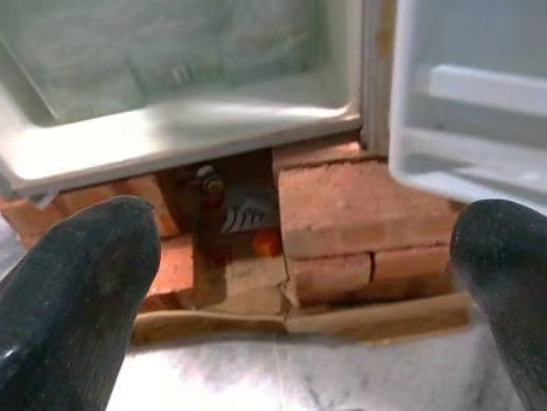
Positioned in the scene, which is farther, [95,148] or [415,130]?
[95,148]

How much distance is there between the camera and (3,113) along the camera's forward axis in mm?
542

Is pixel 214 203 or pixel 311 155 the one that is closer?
pixel 311 155

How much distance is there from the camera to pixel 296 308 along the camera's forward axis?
65.6 centimetres

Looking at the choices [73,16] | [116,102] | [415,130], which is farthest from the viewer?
[116,102]

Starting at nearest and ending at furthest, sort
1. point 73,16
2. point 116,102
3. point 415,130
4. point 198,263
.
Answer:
point 415,130 < point 73,16 < point 116,102 < point 198,263

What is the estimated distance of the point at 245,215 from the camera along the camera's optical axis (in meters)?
0.78

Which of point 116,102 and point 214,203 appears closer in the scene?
point 116,102

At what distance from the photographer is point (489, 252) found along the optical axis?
0.09m

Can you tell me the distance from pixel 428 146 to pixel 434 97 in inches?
1.77

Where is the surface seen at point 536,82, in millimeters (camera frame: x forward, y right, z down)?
(327, 180, -84)

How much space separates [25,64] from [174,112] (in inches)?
6.70

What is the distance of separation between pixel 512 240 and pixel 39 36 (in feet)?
1.82

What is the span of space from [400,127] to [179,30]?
289 mm

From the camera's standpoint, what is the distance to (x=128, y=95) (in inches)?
23.39

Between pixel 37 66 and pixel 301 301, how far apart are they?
41.9cm

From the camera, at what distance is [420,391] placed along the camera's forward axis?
600 millimetres

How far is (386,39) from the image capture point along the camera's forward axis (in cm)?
41.8

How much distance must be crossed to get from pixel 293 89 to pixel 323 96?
0.04m

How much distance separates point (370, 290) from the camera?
0.62 m

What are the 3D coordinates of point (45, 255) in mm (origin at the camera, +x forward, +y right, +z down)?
(70, -33, 7)

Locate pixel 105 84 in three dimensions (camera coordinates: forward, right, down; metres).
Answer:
(0.578, -0.201, -0.145)

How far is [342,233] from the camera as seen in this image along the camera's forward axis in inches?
21.36
